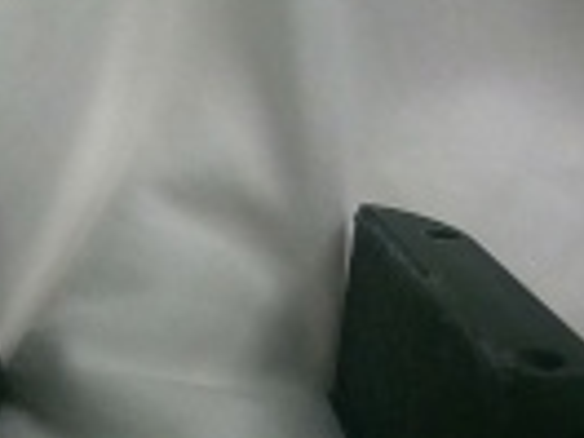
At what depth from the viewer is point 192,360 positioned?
0.103m

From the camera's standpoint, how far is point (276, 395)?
105 millimetres

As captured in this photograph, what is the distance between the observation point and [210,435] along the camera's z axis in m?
0.099

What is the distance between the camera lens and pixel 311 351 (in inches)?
4.35

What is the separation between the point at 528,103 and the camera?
14.9cm

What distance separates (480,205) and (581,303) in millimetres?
18

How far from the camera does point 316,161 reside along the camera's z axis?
120 mm

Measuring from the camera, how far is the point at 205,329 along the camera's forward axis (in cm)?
10.5

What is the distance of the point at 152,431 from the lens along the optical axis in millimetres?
97

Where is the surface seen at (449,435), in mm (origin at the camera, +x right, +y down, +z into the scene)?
(13, 18, 84)

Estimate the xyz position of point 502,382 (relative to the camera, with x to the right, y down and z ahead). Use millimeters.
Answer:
(15, 12, 76)

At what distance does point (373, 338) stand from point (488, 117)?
0.187 ft

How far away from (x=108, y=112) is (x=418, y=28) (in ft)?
0.148

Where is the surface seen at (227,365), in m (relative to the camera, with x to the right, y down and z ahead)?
(-0.007, 0.016, 0.105)

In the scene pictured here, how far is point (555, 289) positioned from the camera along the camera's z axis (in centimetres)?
13.8

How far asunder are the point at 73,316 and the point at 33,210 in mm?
14
